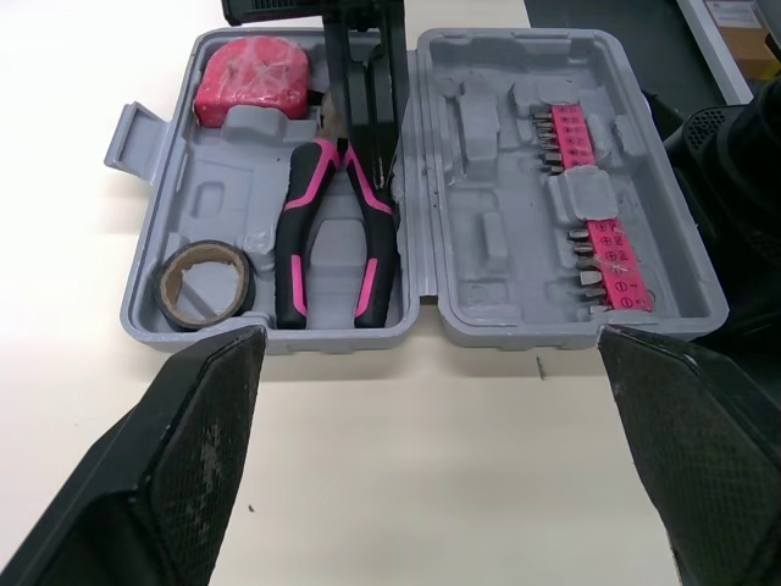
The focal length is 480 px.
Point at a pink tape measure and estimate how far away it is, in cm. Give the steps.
Position in the image: (255, 70)
Edge pixels: (199, 85), (310, 74)
Span in the image = √((310 - 199)² + (85 - 74)²) = 112 px
Real span ≈ 6.0 cm
Distance = focal length × real span / span in the image = 480 × 6.0 / 112 = 25.7 cm
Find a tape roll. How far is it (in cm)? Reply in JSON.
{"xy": [209, 280], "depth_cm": 20.9}
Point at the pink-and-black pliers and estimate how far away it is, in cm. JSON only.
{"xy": [382, 241], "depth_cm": 20.9}
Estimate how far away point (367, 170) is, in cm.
21.3
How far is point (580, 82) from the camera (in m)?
0.279
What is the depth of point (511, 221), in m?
0.232
